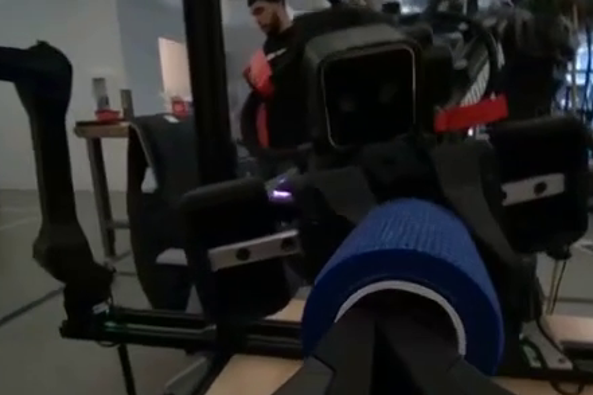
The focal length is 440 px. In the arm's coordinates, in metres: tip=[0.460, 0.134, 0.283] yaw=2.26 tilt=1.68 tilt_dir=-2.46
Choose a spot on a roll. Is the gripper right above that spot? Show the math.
Roll: at (413, 262)
Where the gripper would land: (370, 318)
Offset right in the picture ≈ 0.010 m
Offset up in the picture ≈ -0.005 m, ignoring height (the point only appears above the landing spot because of the viewpoint)
Picture right, in the arm's axes = (cos(yaw), sin(yaw)) = (cos(2.26), sin(2.26)) = (-0.636, 0.772)
Picture up, in the arm's axes = (-sin(yaw), cos(yaw)) = (-0.772, -0.636)
Move = offset right * picture right + offset up * picture up = 0.010 * (-0.636, 0.772) + (-0.005) * (-0.772, -0.636) = (-0.003, 0.011) m
Target = tip + move = (0.460, 0.134) + (-0.003, 0.011) = (0.457, 0.145) m
Distance to move = sqrt((-0.003)^2 + 0.011^2) = 0.011 m
Lined up (within 0.02 m)? 0.011 < 0.02, so yes
